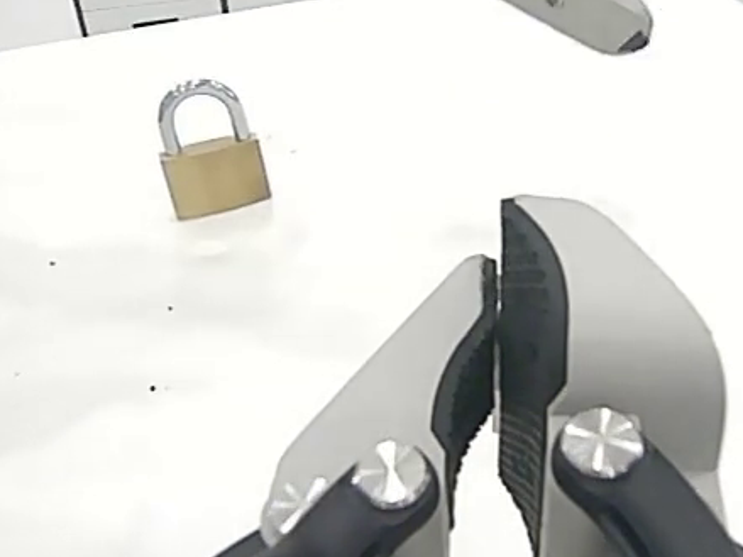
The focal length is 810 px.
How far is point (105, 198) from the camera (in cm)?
40.0
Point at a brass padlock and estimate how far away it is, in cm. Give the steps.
Location: (222, 171)
Edge pixels: (161, 158), (253, 135)
Size in pixels = √((253 - 161)² + (158 - 135)²) = 95 px
Real size ≈ 4.3 cm
Depth = focal length · real size / size in pixels = 810 · 4.3 / 95 = 36.7 cm
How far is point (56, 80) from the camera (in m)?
0.532
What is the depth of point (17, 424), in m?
0.276
